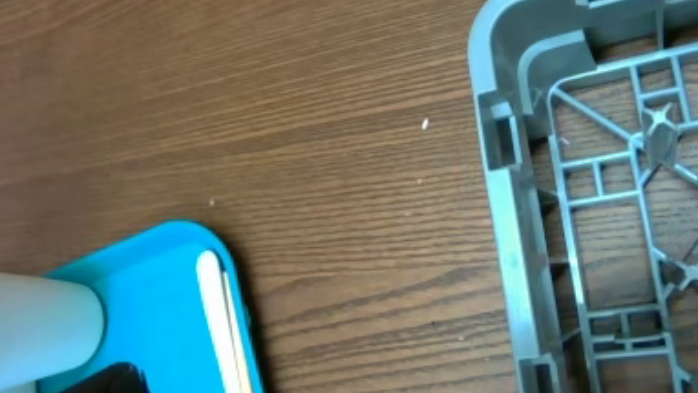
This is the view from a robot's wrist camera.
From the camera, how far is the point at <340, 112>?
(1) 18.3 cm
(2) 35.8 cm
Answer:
2
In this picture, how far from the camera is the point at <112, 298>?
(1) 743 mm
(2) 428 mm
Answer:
2
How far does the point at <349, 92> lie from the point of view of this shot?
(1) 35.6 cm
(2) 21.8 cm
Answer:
1
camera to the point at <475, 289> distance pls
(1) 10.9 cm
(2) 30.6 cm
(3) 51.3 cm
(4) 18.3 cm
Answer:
2
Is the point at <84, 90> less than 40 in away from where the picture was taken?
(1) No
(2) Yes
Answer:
2
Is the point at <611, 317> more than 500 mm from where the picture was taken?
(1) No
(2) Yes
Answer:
1
